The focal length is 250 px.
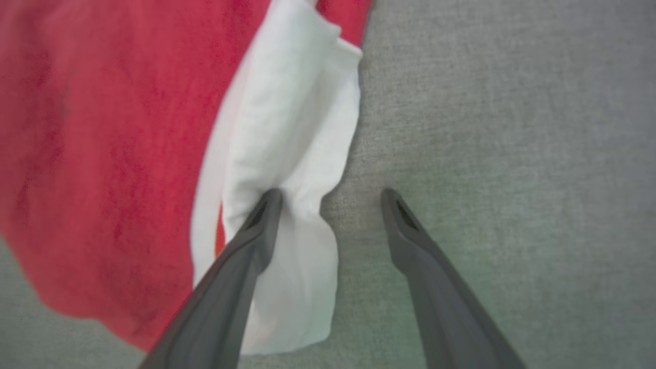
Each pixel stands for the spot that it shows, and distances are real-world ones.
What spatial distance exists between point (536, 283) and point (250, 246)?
11.3 cm

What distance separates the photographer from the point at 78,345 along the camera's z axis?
13.0cm

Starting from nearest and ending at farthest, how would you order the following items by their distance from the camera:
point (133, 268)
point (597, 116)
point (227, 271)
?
1. point (227, 271)
2. point (597, 116)
3. point (133, 268)

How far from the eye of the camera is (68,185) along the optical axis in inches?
4.82

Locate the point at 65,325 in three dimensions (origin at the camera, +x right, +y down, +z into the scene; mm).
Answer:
(-145, 80, 129)

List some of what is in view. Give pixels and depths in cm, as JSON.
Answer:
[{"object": "white sleeve", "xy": [291, 128], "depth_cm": 10.2}]

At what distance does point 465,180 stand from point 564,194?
39 mm

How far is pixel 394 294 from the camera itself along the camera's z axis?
10.7 centimetres

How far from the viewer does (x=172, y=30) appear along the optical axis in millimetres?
116

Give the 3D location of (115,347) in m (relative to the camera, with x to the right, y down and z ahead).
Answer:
(-0.113, 0.088, 0.126)

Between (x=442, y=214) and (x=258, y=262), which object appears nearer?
(x=258, y=262)

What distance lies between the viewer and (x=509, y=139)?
0.327ft

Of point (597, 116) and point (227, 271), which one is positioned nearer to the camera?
point (227, 271)

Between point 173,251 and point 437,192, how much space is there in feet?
0.404

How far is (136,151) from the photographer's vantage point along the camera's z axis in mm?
119

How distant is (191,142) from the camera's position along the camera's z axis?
11.7 centimetres

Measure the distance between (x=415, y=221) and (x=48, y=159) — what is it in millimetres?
183

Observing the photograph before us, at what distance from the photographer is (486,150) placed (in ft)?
0.330
